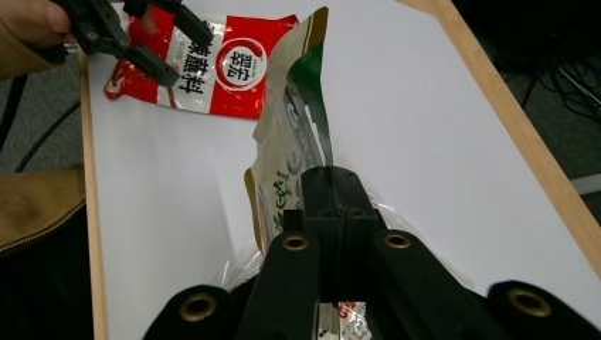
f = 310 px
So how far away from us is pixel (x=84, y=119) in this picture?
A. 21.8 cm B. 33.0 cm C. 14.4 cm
B.
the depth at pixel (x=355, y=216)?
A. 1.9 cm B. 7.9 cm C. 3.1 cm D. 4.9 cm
B.
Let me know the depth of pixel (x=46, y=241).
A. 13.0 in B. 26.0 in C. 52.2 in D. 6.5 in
A.
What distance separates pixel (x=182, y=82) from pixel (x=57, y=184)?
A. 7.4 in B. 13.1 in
A.
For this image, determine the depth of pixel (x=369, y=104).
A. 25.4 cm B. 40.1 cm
B.
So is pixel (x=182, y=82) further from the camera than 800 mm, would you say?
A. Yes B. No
B.
